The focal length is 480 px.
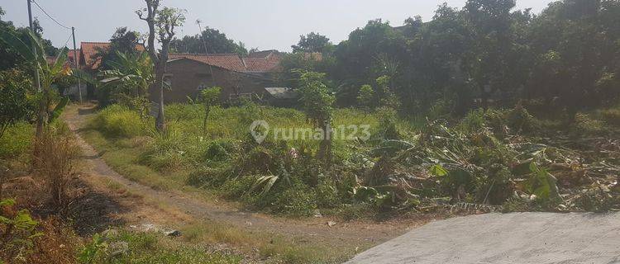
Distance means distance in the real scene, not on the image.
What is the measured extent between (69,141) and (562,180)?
888 cm

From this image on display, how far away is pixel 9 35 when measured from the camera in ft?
43.3

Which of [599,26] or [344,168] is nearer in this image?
[344,168]

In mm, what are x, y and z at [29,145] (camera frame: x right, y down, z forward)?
(-7397, 359, 12734)

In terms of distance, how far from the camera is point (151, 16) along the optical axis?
15516mm

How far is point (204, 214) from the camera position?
8.72m

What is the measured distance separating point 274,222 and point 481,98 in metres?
15.1

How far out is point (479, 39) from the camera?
790 inches

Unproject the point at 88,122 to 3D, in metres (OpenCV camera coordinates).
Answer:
(-9.50, -0.41, 20.75)

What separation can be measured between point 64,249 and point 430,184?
6414 mm

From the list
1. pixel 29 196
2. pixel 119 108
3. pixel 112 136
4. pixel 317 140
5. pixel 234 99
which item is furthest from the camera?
pixel 234 99

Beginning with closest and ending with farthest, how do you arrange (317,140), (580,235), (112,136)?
(580,235) < (317,140) < (112,136)

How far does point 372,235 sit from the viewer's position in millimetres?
7391

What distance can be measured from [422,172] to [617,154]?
162 inches

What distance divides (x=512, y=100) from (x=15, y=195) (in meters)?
17.4

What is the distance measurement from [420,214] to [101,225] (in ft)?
16.9

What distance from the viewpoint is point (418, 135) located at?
12578 millimetres

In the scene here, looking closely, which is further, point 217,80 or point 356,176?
point 217,80

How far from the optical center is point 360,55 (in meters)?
27.9

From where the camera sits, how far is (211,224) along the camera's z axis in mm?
7668

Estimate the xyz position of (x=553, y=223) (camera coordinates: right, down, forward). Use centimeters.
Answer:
(298, 112, 591)

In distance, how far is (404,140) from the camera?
38.6ft

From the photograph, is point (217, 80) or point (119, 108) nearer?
point (119, 108)
